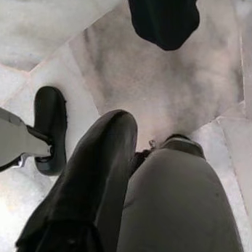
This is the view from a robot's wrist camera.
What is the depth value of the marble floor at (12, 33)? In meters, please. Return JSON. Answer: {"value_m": 0.665}
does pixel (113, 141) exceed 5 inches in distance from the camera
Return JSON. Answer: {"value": false}
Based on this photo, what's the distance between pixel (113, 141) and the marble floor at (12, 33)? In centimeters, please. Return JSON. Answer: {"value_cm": 66.1}
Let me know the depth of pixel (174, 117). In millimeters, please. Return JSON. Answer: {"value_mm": 612}
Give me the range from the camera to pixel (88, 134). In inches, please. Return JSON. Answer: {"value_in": 3.3}
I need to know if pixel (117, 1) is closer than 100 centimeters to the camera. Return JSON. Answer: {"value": true}
